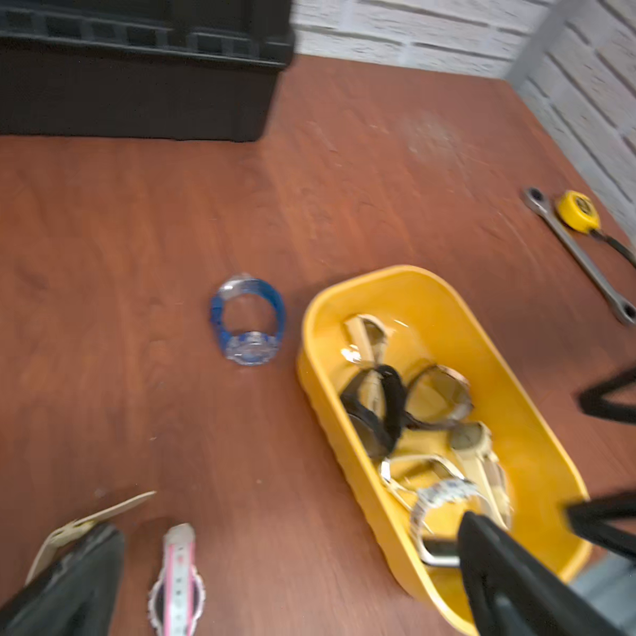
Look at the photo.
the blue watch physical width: 3 inches.
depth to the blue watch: 11 inches.
